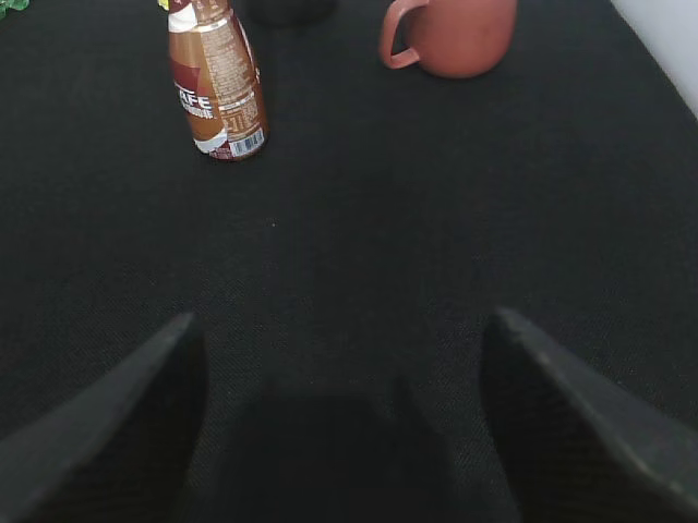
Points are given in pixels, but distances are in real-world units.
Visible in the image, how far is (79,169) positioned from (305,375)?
19.7 cm

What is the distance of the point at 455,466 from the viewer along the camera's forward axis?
211mm

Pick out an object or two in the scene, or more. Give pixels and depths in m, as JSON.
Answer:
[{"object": "reddish mug", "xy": [453, 36], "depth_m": 0.333}]

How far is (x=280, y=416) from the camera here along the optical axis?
0.744ft

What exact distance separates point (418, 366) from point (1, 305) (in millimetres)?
205

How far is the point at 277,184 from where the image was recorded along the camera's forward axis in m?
0.309

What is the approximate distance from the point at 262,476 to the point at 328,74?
26.2 cm

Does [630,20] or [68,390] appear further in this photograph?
[630,20]

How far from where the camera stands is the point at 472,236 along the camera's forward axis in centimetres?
27.9

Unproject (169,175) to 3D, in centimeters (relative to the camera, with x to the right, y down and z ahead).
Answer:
(-10.7, -3.9, 31.7)

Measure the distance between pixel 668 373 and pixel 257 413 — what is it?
0.577ft

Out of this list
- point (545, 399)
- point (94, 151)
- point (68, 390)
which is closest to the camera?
point (545, 399)

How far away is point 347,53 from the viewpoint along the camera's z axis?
0.384 m

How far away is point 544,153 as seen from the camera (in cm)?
31.4

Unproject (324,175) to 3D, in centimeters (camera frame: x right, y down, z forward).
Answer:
(-1.6, -3.8, 31.2)

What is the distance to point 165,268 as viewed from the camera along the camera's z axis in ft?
0.905

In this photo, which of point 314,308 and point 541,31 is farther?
point 541,31

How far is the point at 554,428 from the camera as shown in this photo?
3.43 inches
